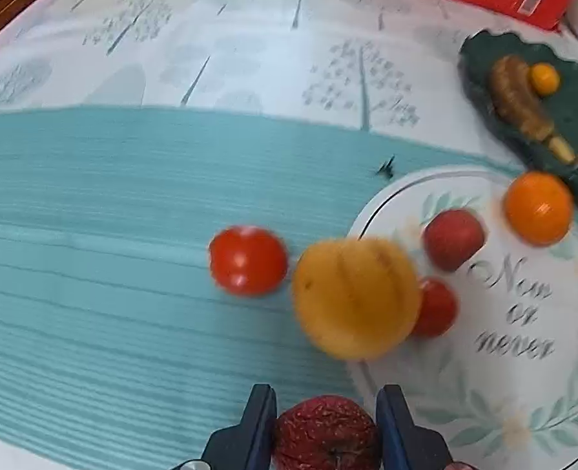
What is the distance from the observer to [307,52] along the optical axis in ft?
1.016

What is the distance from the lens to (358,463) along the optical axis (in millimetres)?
89

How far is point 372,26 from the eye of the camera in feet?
1.147

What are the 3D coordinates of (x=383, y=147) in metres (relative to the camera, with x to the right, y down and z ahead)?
(0.061, -0.058, 0.251)

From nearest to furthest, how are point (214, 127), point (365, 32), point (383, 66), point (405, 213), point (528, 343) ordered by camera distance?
1. point (528, 343)
2. point (405, 213)
3. point (214, 127)
4. point (383, 66)
5. point (365, 32)

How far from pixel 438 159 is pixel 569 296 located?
12.4 cm

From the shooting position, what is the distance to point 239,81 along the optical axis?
11.07 inches

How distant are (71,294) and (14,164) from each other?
12.8cm

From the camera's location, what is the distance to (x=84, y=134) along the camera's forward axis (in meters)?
0.248

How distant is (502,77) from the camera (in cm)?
25.7

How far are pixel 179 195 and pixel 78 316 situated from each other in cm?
8.7

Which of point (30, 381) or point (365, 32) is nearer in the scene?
point (30, 381)

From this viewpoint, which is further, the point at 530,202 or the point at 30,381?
the point at 530,202

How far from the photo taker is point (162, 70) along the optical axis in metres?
0.289

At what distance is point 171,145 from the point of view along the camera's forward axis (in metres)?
0.243

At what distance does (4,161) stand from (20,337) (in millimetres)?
143

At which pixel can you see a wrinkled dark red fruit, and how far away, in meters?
[327, 454], 0.089 meters

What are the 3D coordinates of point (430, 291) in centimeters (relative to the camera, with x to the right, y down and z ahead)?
(6.5, 2.5, 17.3)
